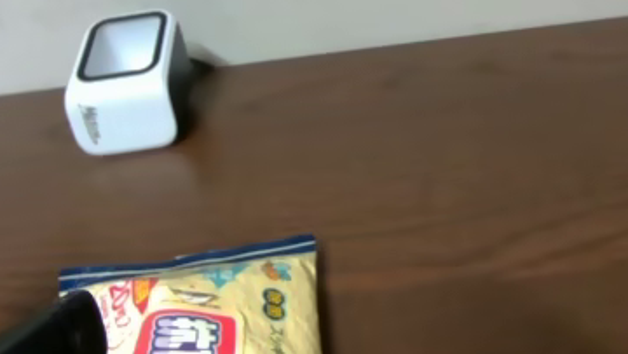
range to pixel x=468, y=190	0.382 m
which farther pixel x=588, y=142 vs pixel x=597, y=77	pixel x=597, y=77
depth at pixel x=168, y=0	0.592 m
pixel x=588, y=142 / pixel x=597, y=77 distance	0.106 m
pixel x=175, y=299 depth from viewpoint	0.267 m
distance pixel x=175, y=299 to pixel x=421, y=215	0.172 m
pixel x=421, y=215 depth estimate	0.372 m
